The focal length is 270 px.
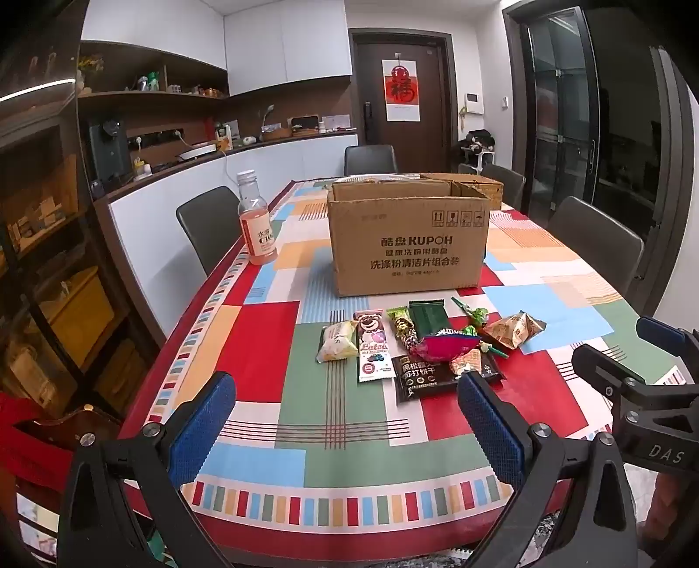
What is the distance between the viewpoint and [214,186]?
1369 millimetres

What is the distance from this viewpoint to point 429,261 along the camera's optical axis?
37.4 centimetres

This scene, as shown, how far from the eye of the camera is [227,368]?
0.31 metres

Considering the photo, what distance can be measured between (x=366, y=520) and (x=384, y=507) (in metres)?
0.02

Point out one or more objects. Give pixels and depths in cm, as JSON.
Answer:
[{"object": "open cardboard box", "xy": [408, 245], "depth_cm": 36.0}]

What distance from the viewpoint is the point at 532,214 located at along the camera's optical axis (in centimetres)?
172.9

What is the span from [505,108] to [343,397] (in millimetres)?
2448

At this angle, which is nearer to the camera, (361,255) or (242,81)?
(361,255)

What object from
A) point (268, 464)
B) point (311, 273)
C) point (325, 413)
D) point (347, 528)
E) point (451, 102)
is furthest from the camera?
point (451, 102)

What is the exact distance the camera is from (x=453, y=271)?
38.5 cm

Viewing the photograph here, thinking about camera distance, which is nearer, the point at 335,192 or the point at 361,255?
the point at 361,255

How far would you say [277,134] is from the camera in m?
1.91

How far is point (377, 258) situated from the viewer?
0.37m

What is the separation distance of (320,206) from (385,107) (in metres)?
1.99

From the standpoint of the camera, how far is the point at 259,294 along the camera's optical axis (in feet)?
1.46

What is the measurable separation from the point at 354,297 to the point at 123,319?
1008mm

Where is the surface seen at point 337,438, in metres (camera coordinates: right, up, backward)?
(-0.009, -0.134, -0.231)

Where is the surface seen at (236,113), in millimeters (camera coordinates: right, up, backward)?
(-1010, 1692, -1896)
